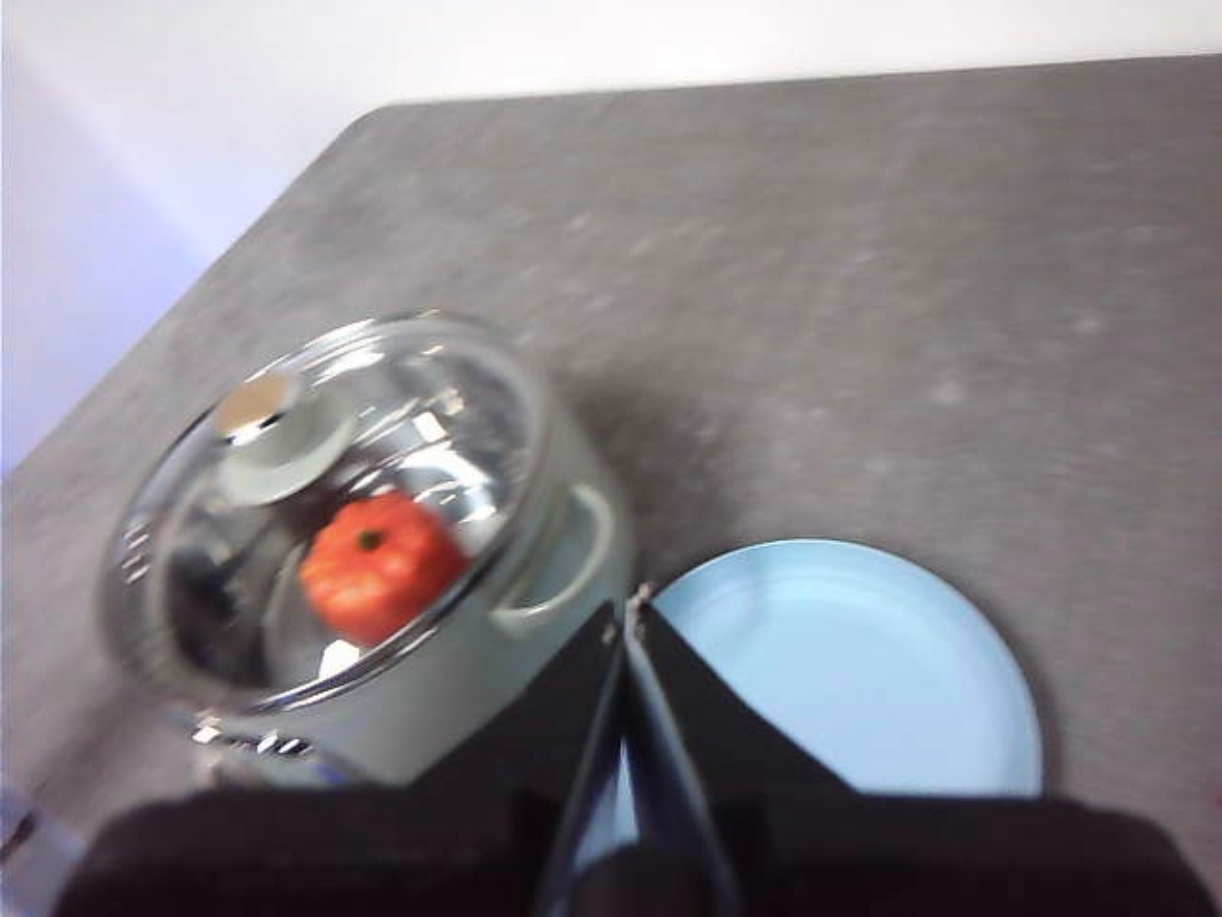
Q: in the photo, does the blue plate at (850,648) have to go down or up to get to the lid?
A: Up
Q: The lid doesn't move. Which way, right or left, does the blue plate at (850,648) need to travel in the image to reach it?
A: Left
